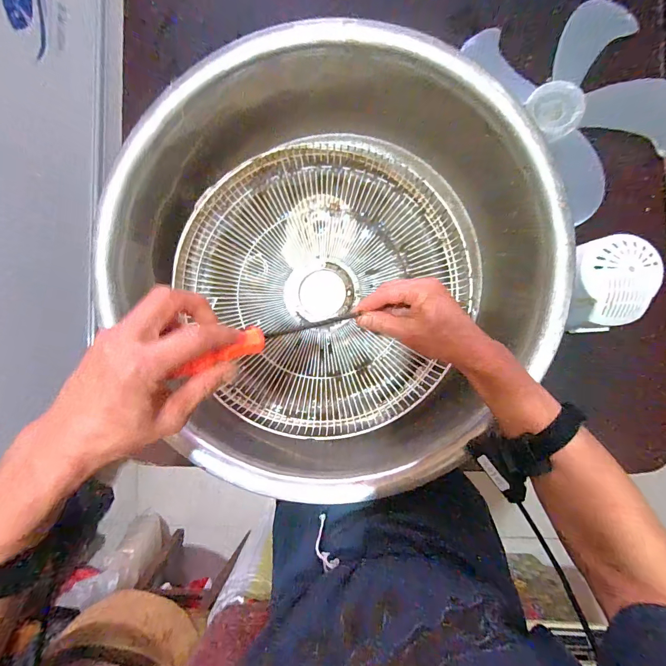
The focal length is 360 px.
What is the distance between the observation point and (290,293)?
23.29 inches

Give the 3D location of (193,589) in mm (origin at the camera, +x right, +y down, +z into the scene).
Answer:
(-445, 815, 1134)

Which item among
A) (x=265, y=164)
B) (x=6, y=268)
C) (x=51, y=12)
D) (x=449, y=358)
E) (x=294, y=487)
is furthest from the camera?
(x=51, y=12)

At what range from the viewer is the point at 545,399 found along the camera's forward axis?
34.2 centimetres

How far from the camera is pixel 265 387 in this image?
56.8 cm

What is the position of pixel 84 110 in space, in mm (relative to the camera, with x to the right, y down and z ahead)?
(-712, -636, 1020)

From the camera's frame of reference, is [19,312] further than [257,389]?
Yes

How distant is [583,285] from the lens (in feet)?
1.62

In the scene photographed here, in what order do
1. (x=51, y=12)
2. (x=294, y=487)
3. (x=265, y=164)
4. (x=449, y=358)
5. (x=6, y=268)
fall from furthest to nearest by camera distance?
(x=51, y=12)
(x=6, y=268)
(x=265, y=164)
(x=294, y=487)
(x=449, y=358)

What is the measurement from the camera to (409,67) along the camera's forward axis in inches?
19.28

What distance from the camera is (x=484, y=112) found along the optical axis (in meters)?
0.48

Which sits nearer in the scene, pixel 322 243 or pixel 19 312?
pixel 322 243

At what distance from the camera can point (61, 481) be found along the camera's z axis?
24.6 centimetres

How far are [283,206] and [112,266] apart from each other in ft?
0.89

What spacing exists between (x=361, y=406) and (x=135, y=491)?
4.302ft

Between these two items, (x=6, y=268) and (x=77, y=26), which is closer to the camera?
(x=6, y=268)

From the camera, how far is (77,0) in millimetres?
981

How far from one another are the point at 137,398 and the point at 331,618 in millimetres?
427

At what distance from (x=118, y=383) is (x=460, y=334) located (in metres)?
0.30

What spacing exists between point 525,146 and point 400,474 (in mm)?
450

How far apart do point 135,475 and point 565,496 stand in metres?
1.56

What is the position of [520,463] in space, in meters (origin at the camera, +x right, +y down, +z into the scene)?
(0.184, 0.128, 0.350)

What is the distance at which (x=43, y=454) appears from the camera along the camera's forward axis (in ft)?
0.81
